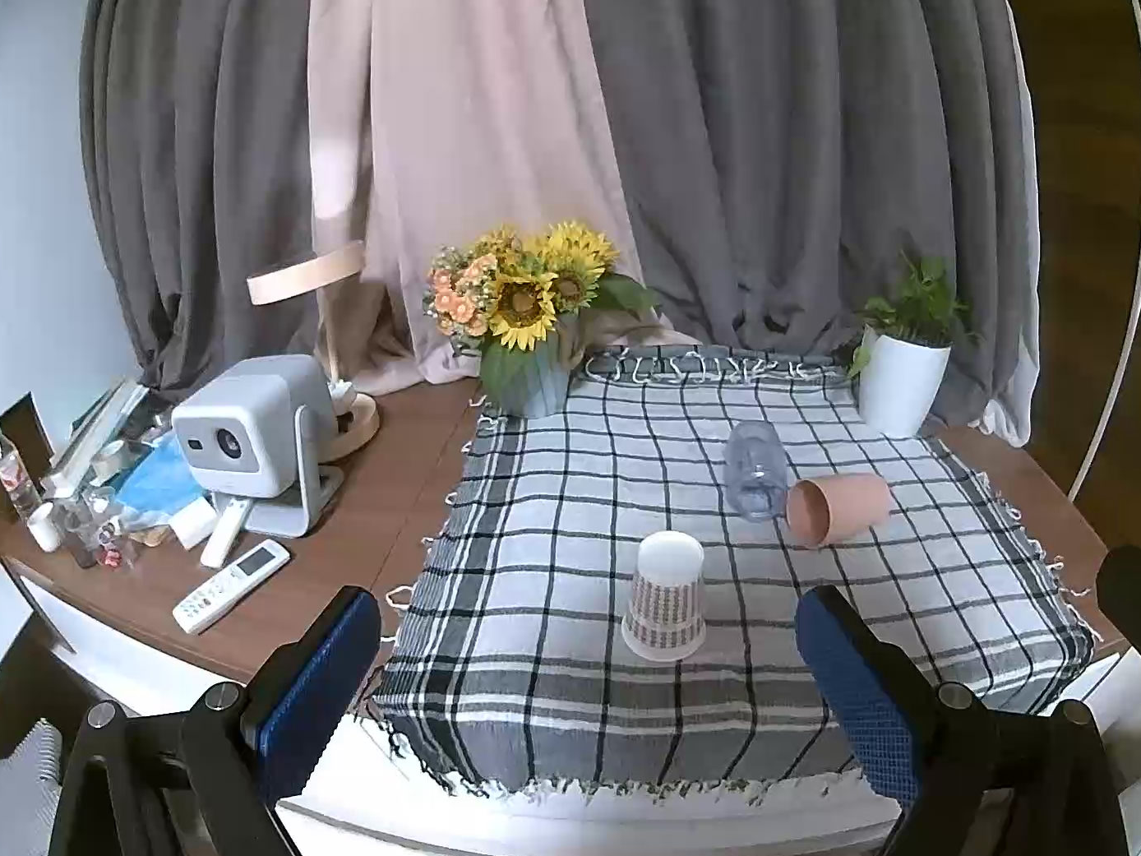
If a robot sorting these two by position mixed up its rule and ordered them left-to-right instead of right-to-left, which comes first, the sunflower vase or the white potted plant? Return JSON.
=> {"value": "the sunflower vase"}
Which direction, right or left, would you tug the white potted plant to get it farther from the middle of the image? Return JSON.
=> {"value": "right"}
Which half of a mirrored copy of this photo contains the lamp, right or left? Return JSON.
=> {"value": "right"}
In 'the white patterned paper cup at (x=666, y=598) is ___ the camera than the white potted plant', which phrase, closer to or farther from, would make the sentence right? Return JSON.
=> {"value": "closer to"}
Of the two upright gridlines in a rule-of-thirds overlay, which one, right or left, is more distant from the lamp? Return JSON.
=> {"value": "right"}
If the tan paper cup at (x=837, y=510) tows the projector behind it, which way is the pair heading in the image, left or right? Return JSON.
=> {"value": "right"}
